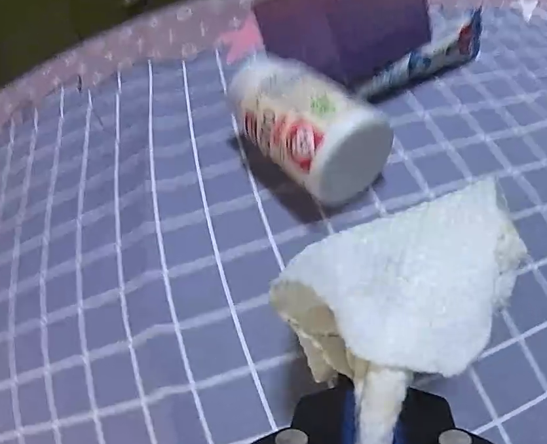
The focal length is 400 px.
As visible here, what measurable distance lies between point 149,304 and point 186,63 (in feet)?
0.63

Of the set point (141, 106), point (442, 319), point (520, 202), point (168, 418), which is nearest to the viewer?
point (442, 319)

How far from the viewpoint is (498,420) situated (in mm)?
120

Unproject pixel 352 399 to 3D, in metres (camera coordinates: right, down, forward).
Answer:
(0.018, 0.043, 0.089)

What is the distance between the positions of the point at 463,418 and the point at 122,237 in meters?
0.18

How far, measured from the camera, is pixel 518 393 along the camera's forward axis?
0.406 ft

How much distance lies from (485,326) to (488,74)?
21.5 centimetres

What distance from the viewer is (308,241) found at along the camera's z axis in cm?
18.0

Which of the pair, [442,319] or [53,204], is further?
[53,204]

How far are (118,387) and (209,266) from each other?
6.9 centimetres

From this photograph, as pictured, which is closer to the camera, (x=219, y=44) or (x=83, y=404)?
(x=83, y=404)

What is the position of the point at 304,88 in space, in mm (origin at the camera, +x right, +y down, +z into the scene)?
(12, -60, 175)

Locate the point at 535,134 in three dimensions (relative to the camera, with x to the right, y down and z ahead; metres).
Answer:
(0.151, -0.057, 0.199)

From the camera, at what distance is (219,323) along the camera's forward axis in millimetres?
165

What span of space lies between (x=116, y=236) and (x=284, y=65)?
121 mm

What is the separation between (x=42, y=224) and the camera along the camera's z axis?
0.22 meters

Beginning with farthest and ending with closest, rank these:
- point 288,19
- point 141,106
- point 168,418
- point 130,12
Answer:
1. point 130,12
2. point 141,106
3. point 288,19
4. point 168,418

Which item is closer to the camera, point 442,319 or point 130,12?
point 442,319

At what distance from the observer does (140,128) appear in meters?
0.25

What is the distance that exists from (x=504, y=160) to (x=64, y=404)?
0.26 meters

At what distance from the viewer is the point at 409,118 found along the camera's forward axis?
0.22 metres

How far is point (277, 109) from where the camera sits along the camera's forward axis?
175 millimetres

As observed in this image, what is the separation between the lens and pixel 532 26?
0.916 ft
